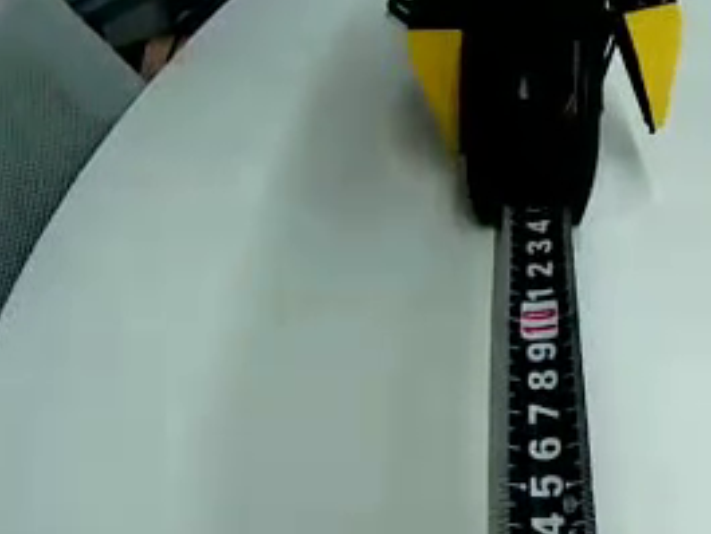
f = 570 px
From the lens, the case near column 535, row 71 is about 16.1cm away.
The range from the camera to the spot at column 234, row 22 is 47.8cm.
Of the spot at column 205, row 360 and the blade near column 545, row 460, the camera is closer to the blade near column 545, row 460.
Depth comparison of the spot at column 358, row 181 and the spot at column 138, row 487: the farther is the spot at column 358, row 181.
Looking through the camera, the spot at column 240, row 17 is about 48.7cm away.
In this image, the depth of the spot at column 580, row 237 is roughly 18.6cm.
